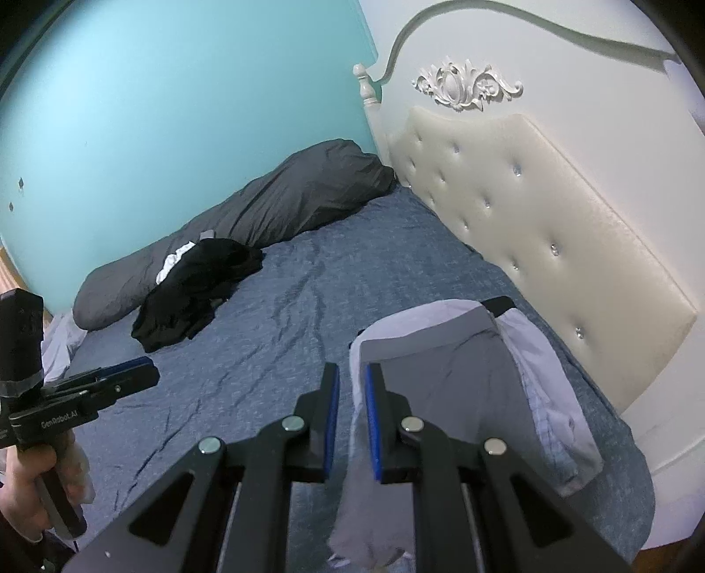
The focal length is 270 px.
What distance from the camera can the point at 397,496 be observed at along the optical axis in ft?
0.67

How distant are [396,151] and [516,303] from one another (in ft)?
2.32

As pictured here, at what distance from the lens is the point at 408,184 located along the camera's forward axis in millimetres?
916

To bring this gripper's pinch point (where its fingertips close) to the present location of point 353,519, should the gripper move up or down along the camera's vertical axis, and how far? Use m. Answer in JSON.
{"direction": "down", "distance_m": 0.167}

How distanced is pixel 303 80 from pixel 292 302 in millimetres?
953

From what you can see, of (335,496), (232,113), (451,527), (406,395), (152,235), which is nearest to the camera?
(451,527)

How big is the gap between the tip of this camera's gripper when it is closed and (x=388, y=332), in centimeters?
27.1

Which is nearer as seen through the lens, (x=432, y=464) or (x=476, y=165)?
(x=432, y=464)

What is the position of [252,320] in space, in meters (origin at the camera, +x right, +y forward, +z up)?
(-0.273, 0.711, -0.045)

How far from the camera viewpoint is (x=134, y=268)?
0.99 m

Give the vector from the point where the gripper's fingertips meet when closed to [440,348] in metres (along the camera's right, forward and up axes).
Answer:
(0.104, 0.179, -0.017)

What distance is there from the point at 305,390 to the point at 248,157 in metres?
1.03

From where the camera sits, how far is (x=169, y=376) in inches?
24.91

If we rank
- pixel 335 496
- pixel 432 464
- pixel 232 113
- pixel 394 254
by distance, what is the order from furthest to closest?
pixel 232 113, pixel 394 254, pixel 335 496, pixel 432 464

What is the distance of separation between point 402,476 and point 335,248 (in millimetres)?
812

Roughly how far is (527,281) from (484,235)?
15.5 cm

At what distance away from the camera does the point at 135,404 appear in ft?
1.89

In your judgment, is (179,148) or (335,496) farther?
(179,148)

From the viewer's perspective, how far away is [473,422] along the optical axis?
0.23m

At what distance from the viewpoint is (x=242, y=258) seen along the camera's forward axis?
90.8 cm

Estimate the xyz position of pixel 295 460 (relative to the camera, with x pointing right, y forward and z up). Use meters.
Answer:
(-0.016, 0.068, -0.045)

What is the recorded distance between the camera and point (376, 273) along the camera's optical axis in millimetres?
688

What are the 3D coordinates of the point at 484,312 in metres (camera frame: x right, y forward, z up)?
(0.160, 0.300, -0.011)

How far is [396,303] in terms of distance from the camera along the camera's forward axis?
586 millimetres

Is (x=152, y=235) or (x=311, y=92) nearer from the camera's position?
(x=311, y=92)

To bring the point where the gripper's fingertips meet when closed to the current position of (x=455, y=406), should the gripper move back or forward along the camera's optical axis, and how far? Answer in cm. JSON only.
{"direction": "forward", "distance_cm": 12.2}

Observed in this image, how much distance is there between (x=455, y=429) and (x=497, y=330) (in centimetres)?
12.7
